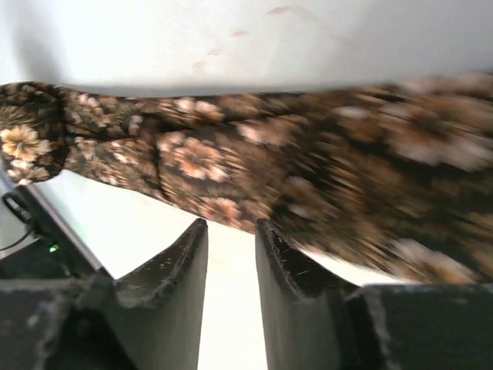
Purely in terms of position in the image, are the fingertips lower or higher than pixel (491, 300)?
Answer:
higher
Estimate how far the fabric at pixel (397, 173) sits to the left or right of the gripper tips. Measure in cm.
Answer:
right by 5.1 centimeters
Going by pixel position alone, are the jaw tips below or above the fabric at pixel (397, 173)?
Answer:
below
